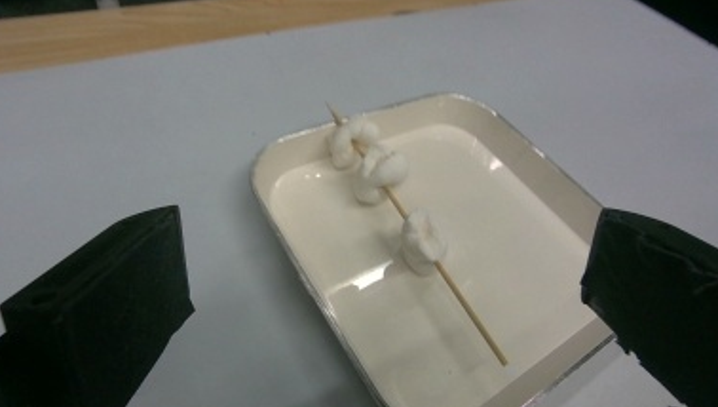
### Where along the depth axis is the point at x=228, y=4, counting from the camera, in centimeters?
34.7 centimeters

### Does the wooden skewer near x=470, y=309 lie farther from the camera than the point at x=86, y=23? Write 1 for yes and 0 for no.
0

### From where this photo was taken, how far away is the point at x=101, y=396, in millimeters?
63 millimeters

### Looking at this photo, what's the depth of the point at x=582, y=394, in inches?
6.5 inches

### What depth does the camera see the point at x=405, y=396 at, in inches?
5.9 inches

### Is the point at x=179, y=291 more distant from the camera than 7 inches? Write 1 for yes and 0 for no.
0

